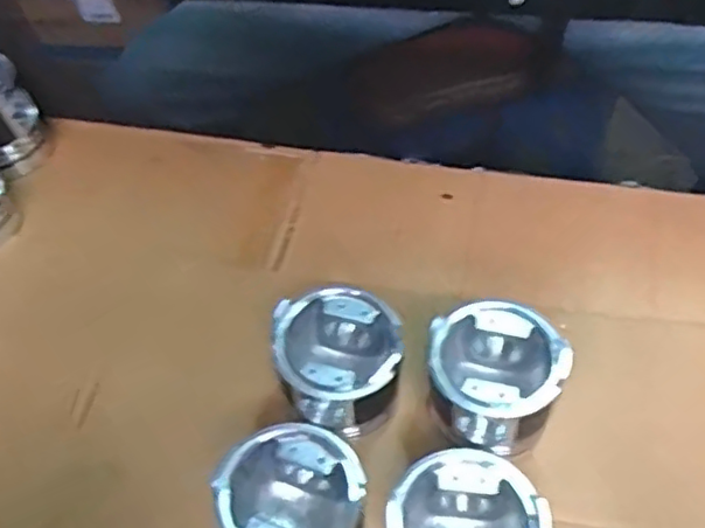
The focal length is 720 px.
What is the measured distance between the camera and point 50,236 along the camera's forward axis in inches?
29.94

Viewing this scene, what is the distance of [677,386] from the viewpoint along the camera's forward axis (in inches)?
24.18

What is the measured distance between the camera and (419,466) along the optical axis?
488 mm

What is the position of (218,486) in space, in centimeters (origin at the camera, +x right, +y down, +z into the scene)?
(-8.9, 14.8, 47.6)

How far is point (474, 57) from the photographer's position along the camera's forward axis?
86.9 cm

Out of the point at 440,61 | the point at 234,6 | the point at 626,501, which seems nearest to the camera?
the point at 626,501

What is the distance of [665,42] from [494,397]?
1.492 ft

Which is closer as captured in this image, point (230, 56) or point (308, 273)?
point (308, 273)

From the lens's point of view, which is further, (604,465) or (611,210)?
(611,210)

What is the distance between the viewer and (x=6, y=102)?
76.7 centimetres

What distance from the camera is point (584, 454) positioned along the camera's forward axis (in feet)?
1.913

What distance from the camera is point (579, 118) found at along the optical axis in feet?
3.000

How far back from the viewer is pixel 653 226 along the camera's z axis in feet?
2.295

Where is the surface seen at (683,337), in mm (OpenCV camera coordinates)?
(298, 66, 646)

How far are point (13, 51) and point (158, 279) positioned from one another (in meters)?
0.349

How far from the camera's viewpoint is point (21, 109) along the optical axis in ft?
2.554

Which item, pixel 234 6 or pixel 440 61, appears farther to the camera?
pixel 440 61

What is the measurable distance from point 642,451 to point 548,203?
0.263 metres

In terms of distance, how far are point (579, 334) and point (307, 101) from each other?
459 millimetres

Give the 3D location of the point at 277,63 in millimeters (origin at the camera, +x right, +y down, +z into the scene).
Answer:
(-85, -227, 813)

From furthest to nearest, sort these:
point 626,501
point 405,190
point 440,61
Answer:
point 440,61
point 405,190
point 626,501

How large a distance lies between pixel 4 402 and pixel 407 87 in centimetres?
57.6

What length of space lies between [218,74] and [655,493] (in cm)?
61.3
